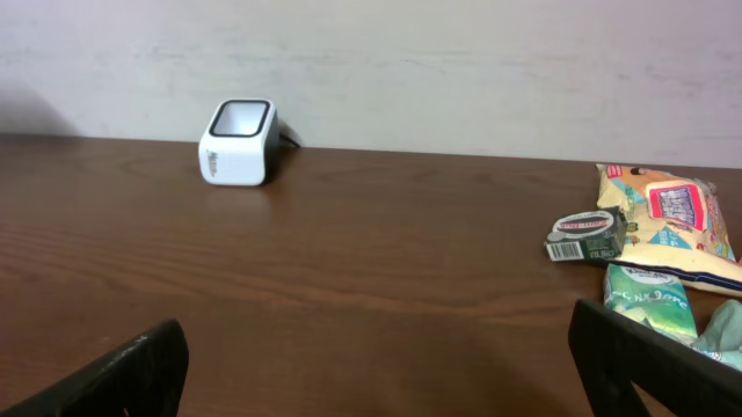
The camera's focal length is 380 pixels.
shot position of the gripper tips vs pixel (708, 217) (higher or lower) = lower
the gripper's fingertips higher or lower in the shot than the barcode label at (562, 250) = lower
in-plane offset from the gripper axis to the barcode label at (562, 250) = 18.7 centimeters to the right / 11.8 centimeters down
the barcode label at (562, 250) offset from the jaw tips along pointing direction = 24.2 centimeters
